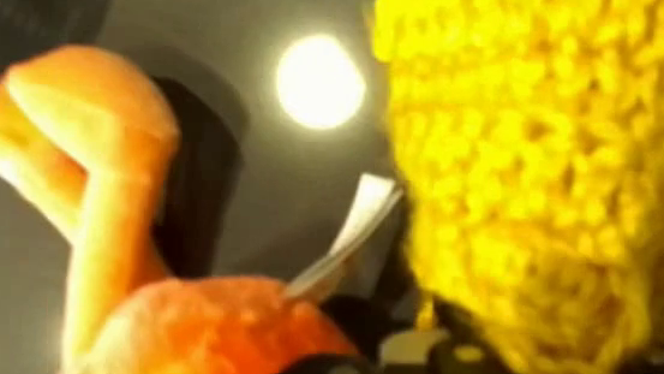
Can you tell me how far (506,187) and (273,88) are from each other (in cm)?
10.5

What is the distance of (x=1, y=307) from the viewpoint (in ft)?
0.84

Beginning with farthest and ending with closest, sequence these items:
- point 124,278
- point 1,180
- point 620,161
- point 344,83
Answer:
point 1,180, point 344,83, point 124,278, point 620,161

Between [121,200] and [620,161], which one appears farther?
[121,200]

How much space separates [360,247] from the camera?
0.22 meters

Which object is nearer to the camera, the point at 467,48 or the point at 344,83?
the point at 467,48

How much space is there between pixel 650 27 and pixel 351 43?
3.88 inches

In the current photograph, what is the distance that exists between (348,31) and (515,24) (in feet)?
0.29

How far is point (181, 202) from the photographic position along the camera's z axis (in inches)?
9.27

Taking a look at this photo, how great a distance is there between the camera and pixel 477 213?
13.2 centimetres

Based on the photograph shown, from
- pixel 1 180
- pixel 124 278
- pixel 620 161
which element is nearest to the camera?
pixel 620 161

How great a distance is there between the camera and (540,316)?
0.417ft

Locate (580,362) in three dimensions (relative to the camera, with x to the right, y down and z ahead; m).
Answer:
(0.036, 0.026, 0.126)

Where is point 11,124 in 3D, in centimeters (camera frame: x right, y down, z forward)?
(-7.3, -1.4, 20.4)

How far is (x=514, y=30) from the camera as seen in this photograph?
13.2 centimetres

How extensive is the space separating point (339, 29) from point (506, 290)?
10.7cm

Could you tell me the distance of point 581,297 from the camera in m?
0.13

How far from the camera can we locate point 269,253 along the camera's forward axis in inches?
9.08

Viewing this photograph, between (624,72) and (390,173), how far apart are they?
9.7 cm

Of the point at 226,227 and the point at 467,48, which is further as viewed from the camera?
the point at 226,227

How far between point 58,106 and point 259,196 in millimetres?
57

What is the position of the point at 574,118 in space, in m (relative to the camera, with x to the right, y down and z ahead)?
(0.035, -0.010, 0.128)

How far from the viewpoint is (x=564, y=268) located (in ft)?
0.42
